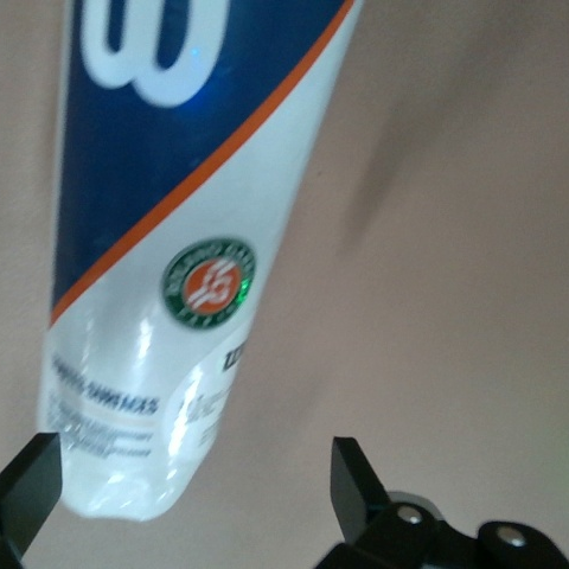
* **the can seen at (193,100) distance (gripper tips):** 12.2 centimeters
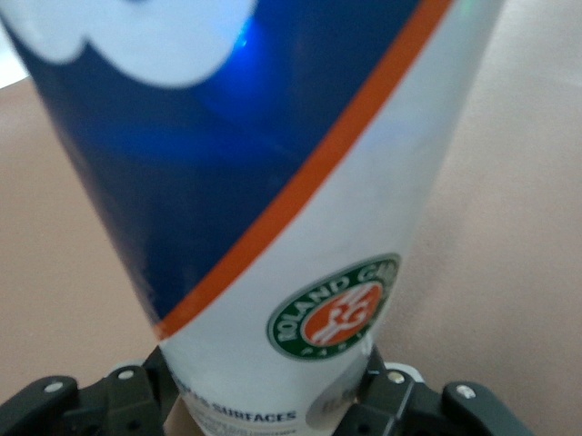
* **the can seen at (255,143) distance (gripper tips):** 13.0 centimeters
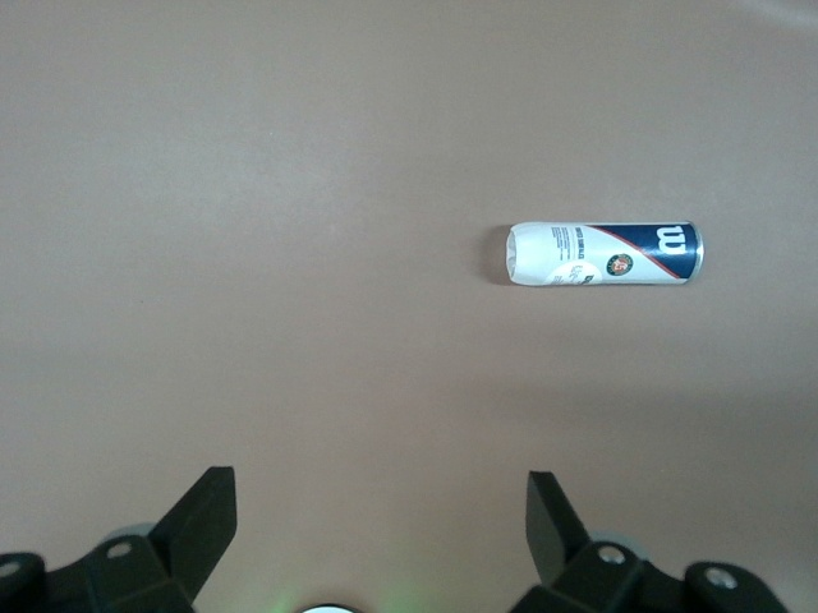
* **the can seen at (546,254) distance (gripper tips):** 44.5 centimeters
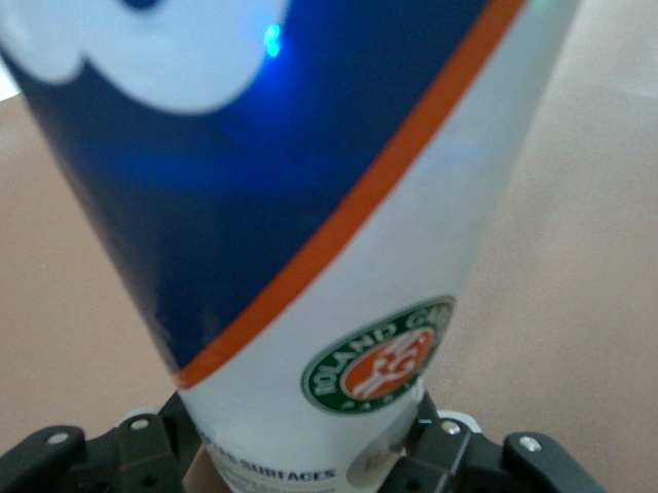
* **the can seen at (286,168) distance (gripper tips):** 12.6 centimeters
